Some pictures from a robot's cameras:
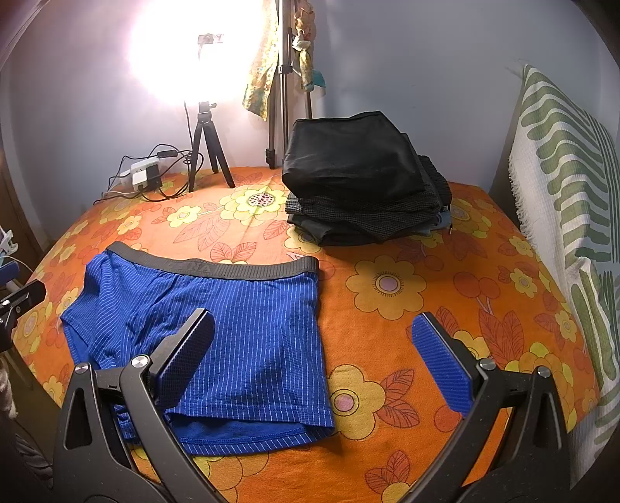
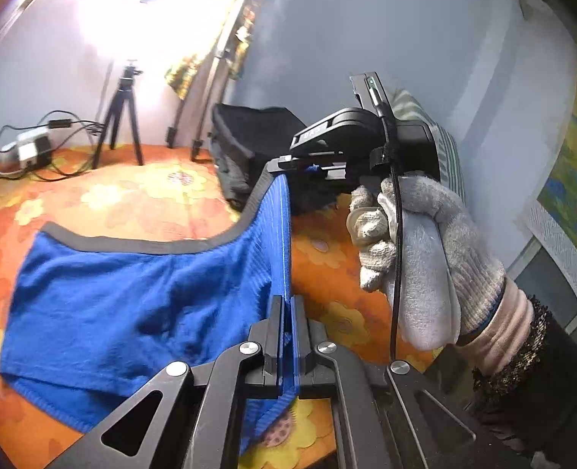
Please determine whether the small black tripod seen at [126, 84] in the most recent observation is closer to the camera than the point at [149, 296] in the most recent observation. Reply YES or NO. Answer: NO.
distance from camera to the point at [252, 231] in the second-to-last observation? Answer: 371 mm.
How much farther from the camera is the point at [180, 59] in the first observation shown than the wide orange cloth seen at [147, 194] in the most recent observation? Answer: 59 mm.
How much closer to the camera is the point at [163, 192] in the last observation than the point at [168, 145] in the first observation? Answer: 149 mm.
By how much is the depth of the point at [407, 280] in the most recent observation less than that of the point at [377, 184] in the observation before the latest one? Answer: 146 mm.
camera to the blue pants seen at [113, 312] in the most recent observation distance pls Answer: 164 mm.
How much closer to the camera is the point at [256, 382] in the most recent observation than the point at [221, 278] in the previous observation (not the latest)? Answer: 218 mm.
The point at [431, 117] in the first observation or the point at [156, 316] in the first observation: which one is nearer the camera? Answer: The point at [156, 316] in the first observation.
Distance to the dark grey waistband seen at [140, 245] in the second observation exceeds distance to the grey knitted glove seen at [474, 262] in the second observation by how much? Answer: 121 mm.
